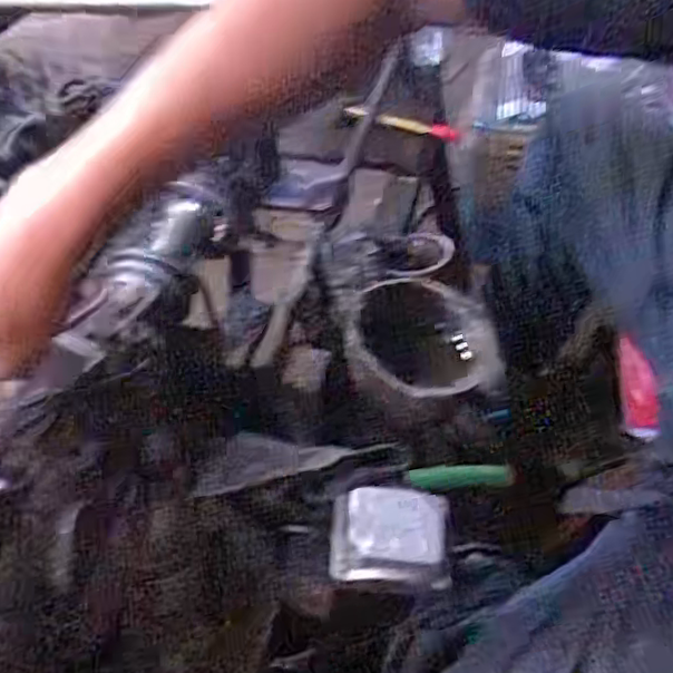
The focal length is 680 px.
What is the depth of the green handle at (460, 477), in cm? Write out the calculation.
Endpoints: (408, 480), (513, 474)
Physical size: about 9.1 cm
Size in pixels = sqrt((513 - 408)^2 + (480 - 474)^2) = 105 px
Depth = focal length * physical size / size in pixels = 680 * 9.1 / 105 = 58.9 cm
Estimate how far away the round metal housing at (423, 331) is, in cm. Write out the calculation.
Endpoints: (343, 338), (497, 338)
Physical size: about 13.9 cm
Size in pixels = 497 - 343 = 154 px
Depth = focal length * physical size / size in pixels = 680 * 13.9 / 154 = 61.4 cm
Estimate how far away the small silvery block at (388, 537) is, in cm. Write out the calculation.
Endpoints: (329, 537), (446, 537)
Physical size: about 8.8 cm
Size in pixels = 446 - 329 = 117 px
Depth = focal length * physical size / size in pixels = 680 * 8.8 / 117 = 51.1 cm
